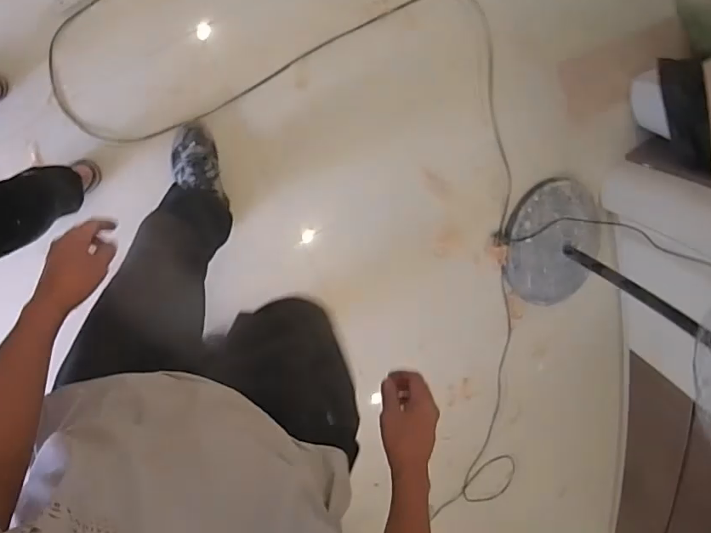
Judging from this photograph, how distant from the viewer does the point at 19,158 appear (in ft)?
3.479

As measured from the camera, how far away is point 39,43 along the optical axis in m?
0.989

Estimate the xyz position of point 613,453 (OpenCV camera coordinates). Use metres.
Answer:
(1.330, 0.856, 2.233)

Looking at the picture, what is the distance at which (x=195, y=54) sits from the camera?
45.01 inches

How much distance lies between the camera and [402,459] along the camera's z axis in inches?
24.09

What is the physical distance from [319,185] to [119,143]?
1.675 ft

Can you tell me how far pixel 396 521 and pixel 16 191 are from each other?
0.788 meters

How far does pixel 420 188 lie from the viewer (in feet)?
4.624

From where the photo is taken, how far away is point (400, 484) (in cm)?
59.4

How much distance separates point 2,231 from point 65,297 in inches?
14.65

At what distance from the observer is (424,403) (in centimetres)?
67.0

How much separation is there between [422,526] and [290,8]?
1145 mm

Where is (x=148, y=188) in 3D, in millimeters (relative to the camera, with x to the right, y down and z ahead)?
(-496, -196, 1186)

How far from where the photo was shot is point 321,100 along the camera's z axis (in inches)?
50.02

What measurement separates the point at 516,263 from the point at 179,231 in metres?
1.105

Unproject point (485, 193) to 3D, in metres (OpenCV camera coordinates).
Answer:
(0.385, -0.210, 1.475)

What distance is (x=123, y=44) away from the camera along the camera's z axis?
1063mm

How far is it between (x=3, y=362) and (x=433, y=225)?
1206mm
